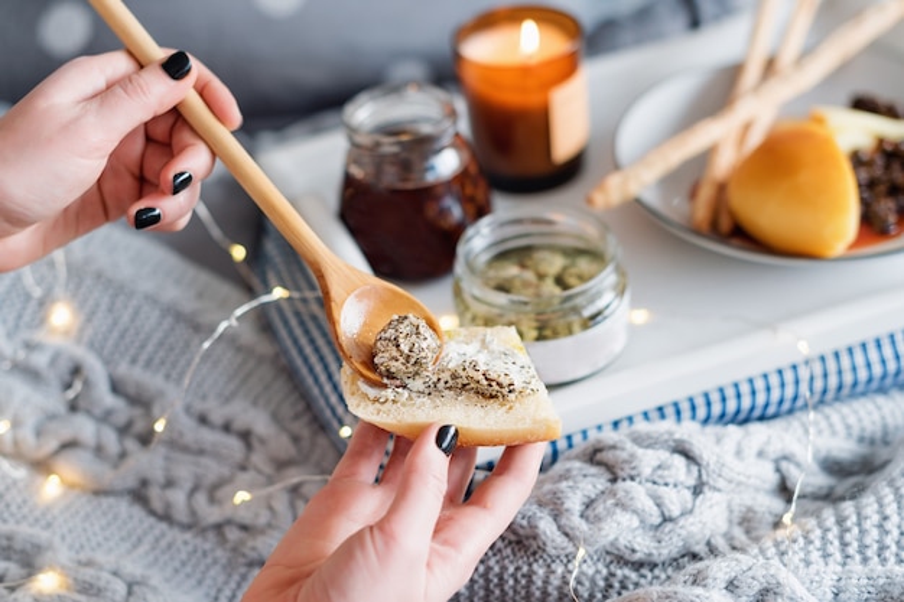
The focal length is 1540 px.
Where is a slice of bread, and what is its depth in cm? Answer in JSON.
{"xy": [465, 393], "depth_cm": 63.8}
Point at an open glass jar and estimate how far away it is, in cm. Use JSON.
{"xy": [409, 179], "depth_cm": 78.0}
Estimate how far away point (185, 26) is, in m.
1.003
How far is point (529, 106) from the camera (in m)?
0.834
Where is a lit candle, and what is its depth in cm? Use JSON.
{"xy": [524, 96], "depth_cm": 83.3}
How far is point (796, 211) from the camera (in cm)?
75.6
